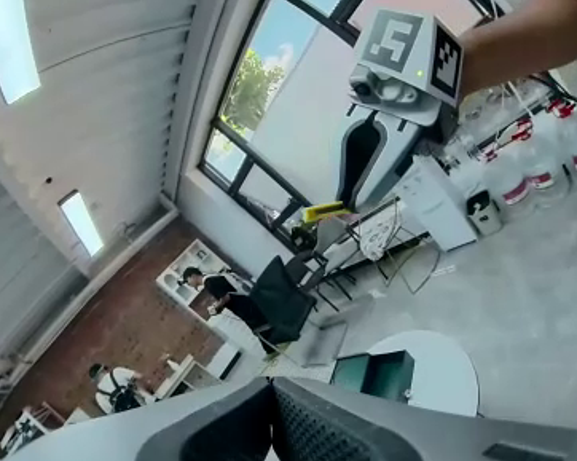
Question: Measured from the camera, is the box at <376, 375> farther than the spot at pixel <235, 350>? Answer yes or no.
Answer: No.

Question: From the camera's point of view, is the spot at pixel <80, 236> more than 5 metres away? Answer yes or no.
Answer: No.

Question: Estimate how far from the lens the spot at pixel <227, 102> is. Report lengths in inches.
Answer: About 120.8 inches.

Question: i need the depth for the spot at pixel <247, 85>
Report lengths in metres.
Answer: About 2.775 metres.

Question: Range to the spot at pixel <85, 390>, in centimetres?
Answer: About 275.5 centimetres.

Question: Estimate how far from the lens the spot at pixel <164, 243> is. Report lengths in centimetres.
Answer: About 451.3 centimetres.

